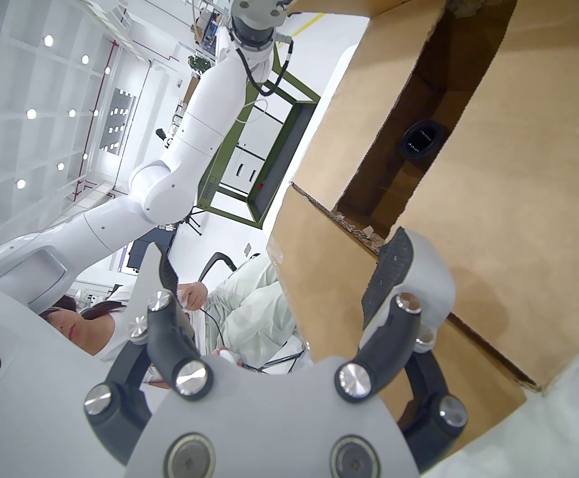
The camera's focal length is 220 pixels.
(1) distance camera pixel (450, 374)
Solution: Looks like 11.0cm.
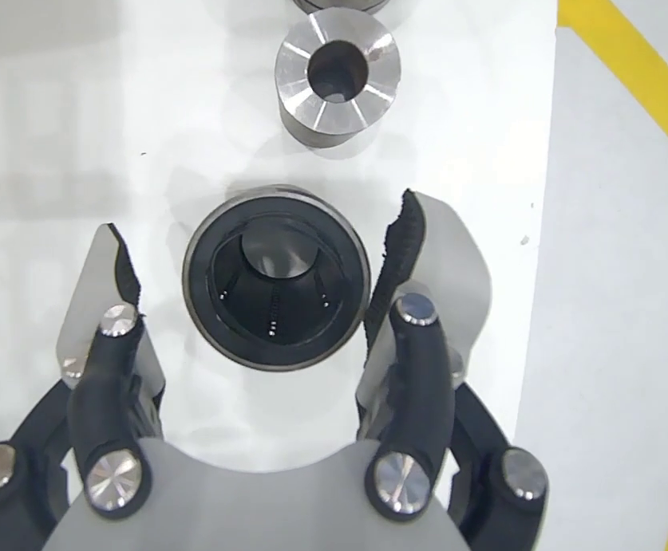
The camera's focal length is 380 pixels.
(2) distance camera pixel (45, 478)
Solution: Looks like 7.0cm.
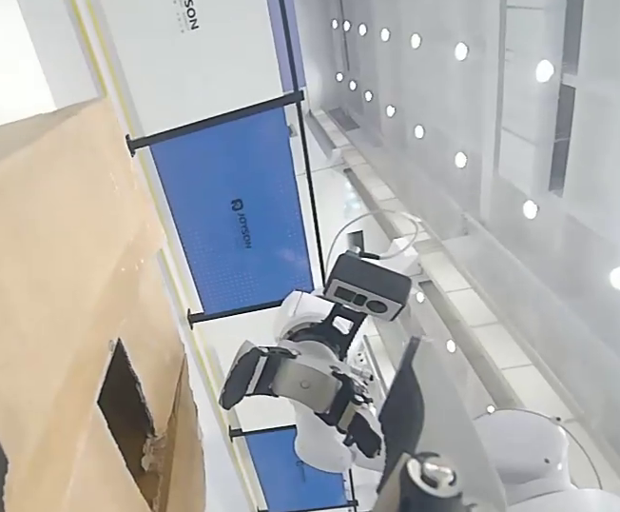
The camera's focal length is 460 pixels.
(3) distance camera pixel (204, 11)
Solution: Looks like 270.1cm.
